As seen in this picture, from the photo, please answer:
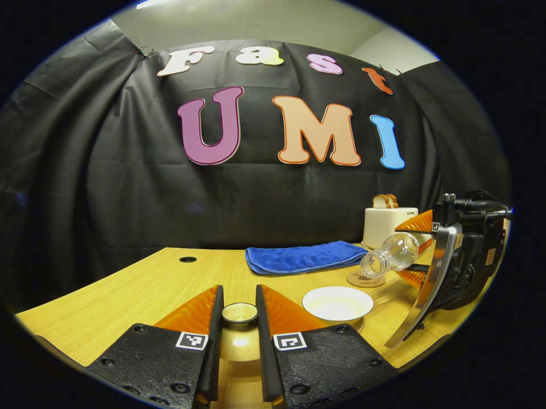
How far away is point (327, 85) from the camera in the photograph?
646 mm

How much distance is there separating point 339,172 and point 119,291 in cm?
74.8

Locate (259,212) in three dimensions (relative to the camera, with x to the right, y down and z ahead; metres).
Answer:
(-0.046, 0.030, 0.628)

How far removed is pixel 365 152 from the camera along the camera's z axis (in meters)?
0.66

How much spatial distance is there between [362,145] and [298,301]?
68.3 centimetres

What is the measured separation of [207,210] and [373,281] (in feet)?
1.84

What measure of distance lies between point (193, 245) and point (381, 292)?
2.000ft

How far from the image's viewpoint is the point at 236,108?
0.51 meters

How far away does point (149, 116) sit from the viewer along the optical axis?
510 mm

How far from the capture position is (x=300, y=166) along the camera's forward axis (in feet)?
2.06

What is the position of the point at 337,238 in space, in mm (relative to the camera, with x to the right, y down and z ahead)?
(250, 142, 657)

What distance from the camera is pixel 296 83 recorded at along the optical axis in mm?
627

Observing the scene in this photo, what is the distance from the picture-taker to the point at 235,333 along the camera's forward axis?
0.08 metres

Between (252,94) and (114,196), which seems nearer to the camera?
(114,196)

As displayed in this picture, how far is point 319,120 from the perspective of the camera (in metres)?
0.63

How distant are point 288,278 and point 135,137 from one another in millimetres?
705

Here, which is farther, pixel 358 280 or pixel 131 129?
pixel 131 129

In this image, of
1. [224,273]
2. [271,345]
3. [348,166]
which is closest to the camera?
[271,345]

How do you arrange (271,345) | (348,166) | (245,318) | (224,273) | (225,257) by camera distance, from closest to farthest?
(271,345), (245,318), (224,273), (225,257), (348,166)

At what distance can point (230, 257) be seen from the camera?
20.77 inches

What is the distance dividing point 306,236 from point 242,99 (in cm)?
63.7

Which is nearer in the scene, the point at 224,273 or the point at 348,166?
the point at 224,273

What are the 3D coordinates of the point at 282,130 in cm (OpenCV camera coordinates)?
(4.5, -29.9, 60.9)
